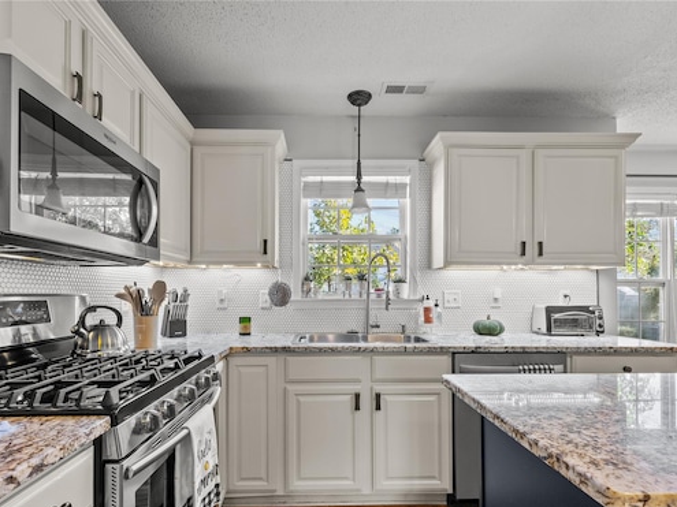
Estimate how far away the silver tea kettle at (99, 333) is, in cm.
174.6
